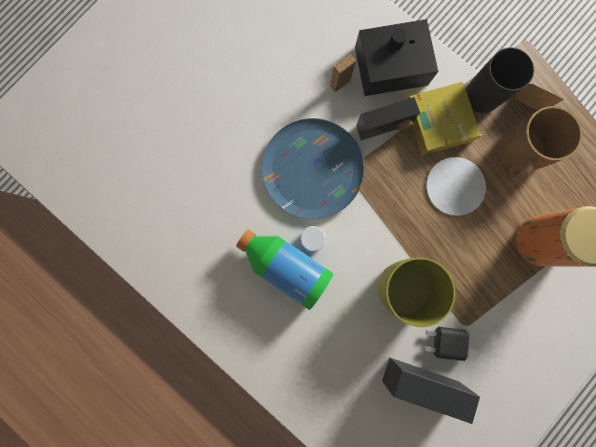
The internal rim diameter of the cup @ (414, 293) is 8.2cm.
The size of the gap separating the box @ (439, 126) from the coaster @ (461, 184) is 1.5cm.
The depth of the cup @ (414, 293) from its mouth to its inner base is 8.2cm.
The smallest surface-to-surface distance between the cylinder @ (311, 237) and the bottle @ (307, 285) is 0.8cm.
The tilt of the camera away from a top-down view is 6°.
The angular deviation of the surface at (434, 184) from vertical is 90°.
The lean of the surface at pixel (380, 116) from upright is 90°.
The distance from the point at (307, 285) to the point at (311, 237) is 7.7cm.
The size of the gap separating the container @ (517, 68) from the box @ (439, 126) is 0.8cm.
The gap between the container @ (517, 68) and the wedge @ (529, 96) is 1.7cm.
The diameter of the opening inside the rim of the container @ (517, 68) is 5.7cm.
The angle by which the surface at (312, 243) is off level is 0°.
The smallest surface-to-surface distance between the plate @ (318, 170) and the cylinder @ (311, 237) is 1.1cm.
